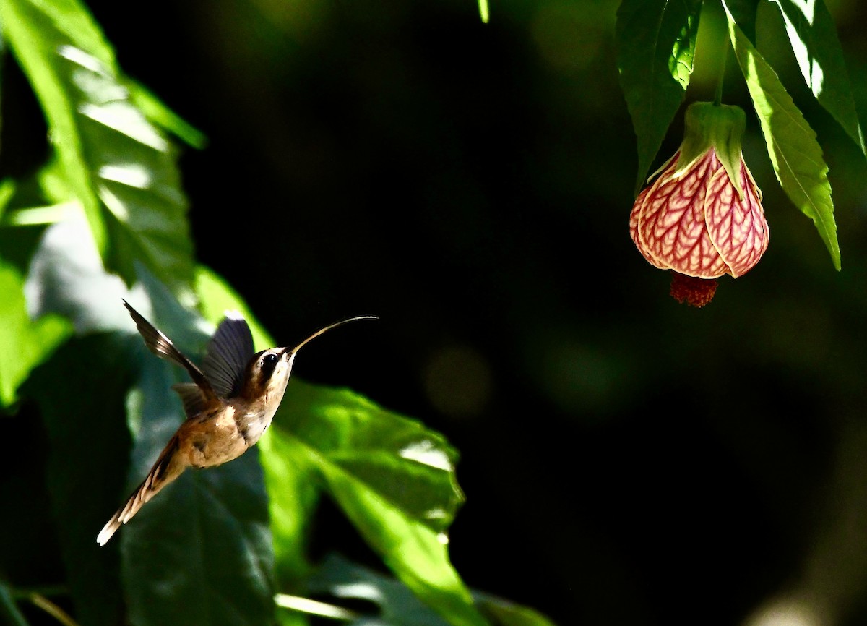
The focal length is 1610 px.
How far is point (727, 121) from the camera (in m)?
0.563
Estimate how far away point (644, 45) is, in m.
0.473
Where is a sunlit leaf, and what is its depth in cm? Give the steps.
Position in the image: (789, 142)
Endpoints: (730, 14), (839, 268)
Size in the image = sqrt((839 - 730)^2 + (268 - 14)^2) = 276 px
Real size: about 8.1 cm
Distance from the camera = focal length * real size / size in the image = 1610 * 8.1 / 276 = 47.2 cm
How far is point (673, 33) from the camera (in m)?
0.473
